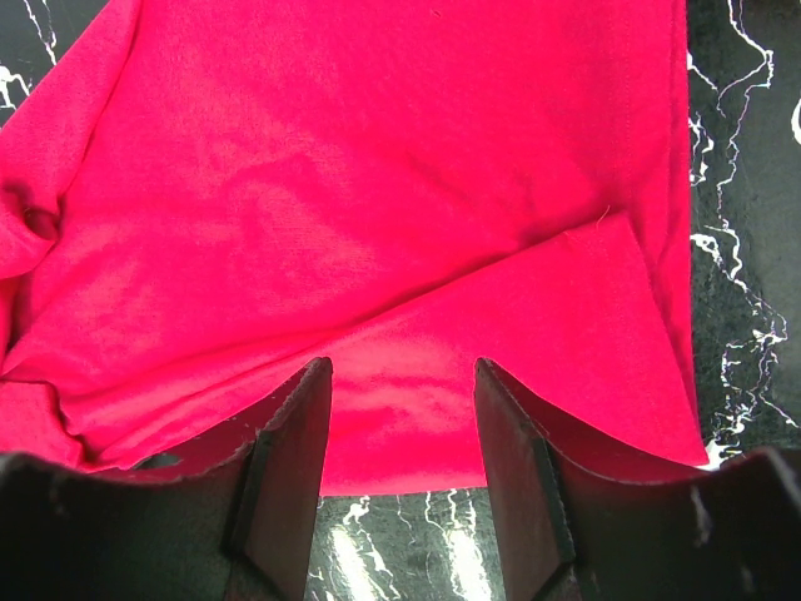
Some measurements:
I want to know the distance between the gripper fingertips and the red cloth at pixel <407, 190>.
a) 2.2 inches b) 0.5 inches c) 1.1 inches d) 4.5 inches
d
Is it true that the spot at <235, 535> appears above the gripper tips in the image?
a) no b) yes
a
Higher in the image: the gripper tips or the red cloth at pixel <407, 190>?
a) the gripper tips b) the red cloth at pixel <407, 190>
b
